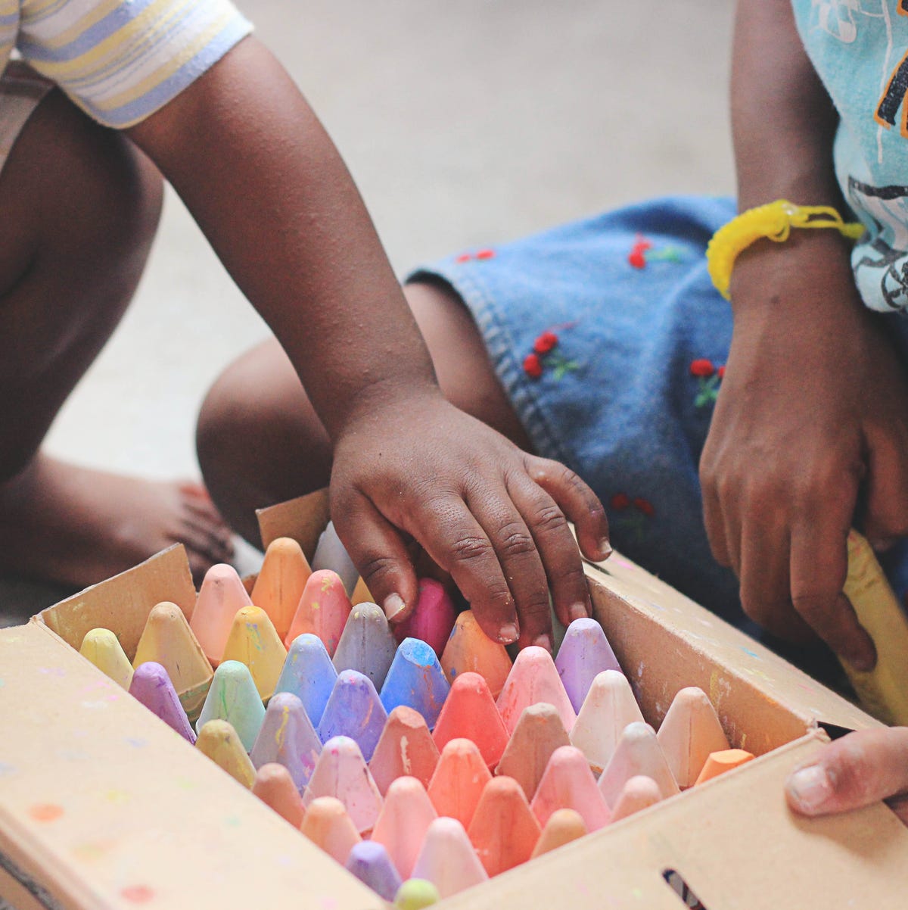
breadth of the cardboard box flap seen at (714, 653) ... 0.04 m.
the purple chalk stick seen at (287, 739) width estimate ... 0.02 m.
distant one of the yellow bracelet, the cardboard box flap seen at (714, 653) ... The yellow bracelet.
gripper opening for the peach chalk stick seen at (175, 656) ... 0.02 m.
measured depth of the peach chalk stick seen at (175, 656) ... 0.54 m.
